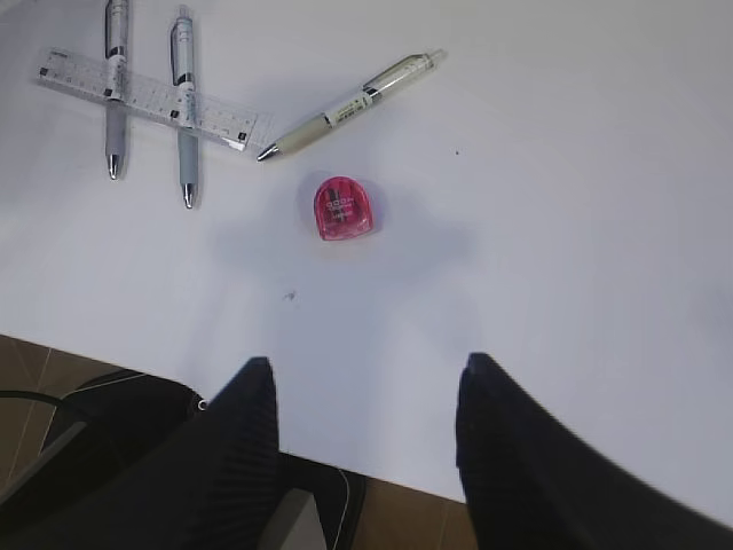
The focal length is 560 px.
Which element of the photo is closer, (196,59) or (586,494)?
(586,494)

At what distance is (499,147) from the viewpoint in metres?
0.386

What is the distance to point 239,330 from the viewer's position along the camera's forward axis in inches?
14.72

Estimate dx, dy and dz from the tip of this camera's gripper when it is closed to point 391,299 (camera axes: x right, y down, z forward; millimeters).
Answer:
(16, 5, 252)

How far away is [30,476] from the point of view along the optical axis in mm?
711

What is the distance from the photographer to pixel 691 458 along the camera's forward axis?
0.349 metres

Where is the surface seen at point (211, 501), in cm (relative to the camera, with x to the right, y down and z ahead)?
(-1.9, 3.0, 6.8)

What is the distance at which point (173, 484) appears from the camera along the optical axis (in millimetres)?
71

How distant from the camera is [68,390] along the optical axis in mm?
1186

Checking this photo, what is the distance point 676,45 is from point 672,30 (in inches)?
0.44

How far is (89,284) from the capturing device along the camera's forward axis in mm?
383

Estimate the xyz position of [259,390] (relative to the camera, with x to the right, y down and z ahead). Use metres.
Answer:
(-0.019, 0.024, 0.098)

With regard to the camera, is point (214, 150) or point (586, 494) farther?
point (214, 150)

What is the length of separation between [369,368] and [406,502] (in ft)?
2.801

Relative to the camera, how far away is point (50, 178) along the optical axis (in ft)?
1.298

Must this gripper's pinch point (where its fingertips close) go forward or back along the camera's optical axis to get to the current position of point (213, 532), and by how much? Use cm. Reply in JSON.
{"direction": "back", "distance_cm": 5.2}

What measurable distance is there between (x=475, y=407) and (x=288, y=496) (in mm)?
892

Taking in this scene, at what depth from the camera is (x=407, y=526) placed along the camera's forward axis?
1.104m

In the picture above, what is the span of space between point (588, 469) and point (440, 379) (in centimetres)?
29.1

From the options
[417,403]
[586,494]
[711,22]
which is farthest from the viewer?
[711,22]

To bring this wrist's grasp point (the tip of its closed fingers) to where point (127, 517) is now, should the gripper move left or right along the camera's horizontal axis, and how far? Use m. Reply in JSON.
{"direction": "left", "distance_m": 0.026}

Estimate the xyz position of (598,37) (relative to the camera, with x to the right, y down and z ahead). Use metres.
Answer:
(0.160, -0.151, 0.395)

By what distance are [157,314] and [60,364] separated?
98.3 centimetres

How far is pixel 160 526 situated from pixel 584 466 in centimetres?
5.5

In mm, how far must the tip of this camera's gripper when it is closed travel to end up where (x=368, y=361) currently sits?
250

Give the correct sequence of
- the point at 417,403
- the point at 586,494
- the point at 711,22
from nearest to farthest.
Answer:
the point at 586,494, the point at 417,403, the point at 711,22

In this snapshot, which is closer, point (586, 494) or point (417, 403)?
point (586, 494)
